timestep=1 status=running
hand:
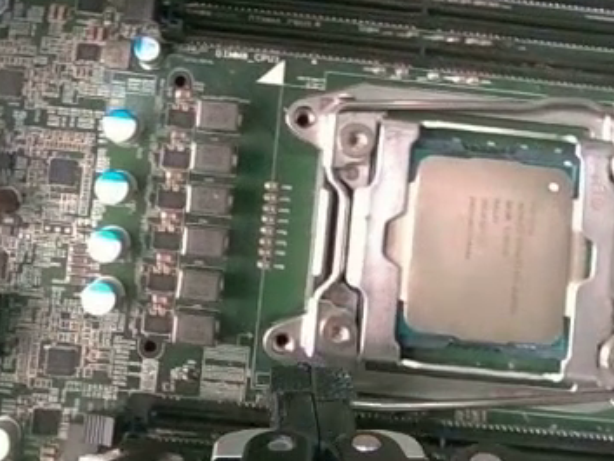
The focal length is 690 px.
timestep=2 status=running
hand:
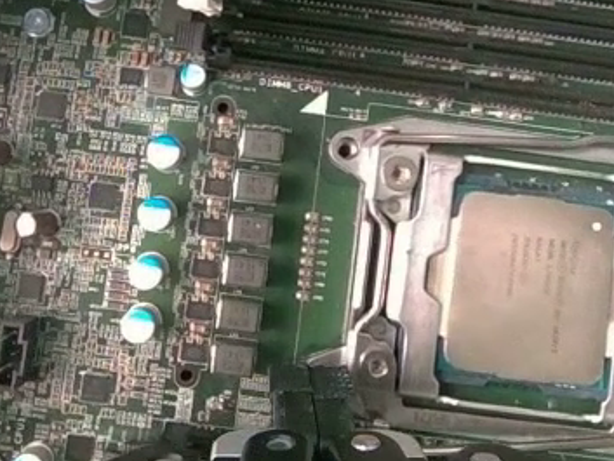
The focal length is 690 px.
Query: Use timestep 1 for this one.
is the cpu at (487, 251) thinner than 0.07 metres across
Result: yes
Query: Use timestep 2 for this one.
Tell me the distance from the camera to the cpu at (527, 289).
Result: 0.168 metres or so.
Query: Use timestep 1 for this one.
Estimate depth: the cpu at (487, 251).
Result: Estimated at 0.169 metres.
